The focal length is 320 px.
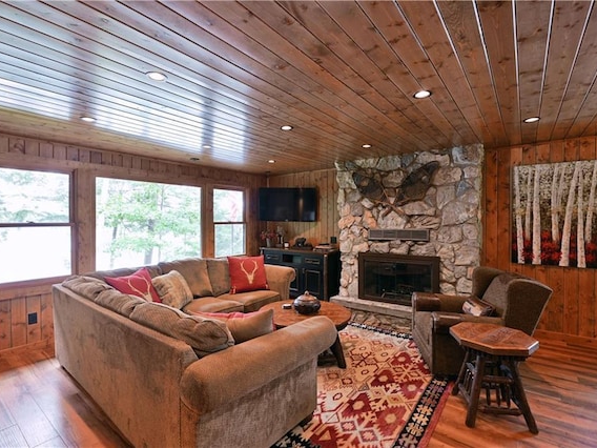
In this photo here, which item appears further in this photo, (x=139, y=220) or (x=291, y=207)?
(x=291, y=207)

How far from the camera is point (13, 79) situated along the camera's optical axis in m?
2.00

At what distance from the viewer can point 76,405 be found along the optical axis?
2.36 m

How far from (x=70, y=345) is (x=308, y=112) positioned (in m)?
2.81

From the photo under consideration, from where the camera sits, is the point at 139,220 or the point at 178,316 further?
the point at 139,220

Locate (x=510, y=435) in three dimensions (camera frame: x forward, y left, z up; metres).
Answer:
(2.12, -1.38, -1.38)

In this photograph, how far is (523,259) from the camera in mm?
4008

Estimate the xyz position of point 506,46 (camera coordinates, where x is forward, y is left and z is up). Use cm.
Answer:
(175, -111, 95)

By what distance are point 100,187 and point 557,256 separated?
18.7ft

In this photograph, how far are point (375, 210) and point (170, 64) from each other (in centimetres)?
373

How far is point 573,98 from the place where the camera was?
8.27ft

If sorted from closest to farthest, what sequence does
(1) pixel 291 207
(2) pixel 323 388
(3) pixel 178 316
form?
(3) pixel 178 316 → (2) pixel 323 388 → (1) pixel 291 207

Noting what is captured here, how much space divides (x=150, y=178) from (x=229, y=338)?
3652 mm

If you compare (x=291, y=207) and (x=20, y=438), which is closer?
(x=20, y=438)

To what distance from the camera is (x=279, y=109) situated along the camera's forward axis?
2677 millimetres

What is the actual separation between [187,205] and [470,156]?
13.7 feet

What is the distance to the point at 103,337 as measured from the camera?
205 cm

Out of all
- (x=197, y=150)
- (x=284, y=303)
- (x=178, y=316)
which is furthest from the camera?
(x=197, y=150)

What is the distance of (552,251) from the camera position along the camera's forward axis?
3.85 m

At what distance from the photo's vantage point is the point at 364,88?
7.44ft

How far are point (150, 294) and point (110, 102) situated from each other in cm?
177

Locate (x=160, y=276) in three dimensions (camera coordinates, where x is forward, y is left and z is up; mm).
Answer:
(3542, 1575, -591)

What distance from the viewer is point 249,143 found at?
382cm
